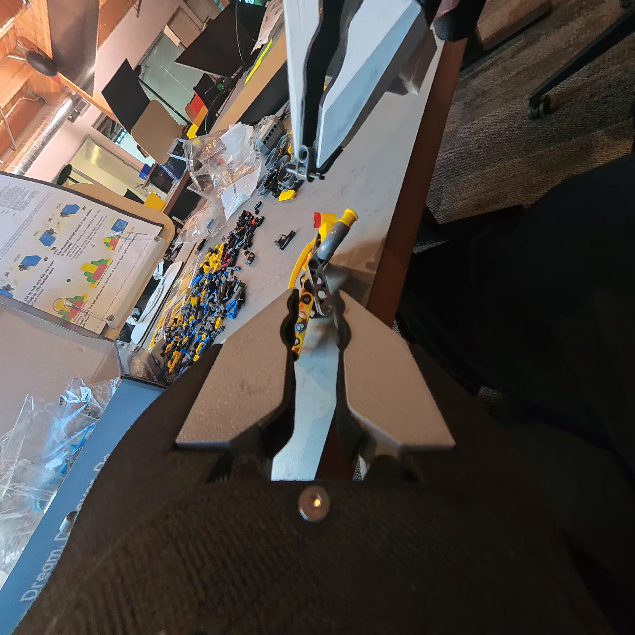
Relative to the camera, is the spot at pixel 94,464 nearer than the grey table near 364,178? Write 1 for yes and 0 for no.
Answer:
0
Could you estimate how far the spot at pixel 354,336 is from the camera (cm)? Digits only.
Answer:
9.8
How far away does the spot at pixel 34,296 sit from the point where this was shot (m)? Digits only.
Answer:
0.505
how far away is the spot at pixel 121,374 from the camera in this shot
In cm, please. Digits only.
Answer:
29.8
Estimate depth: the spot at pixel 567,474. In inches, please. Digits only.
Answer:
9.1
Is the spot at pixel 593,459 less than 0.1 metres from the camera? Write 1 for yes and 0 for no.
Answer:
0
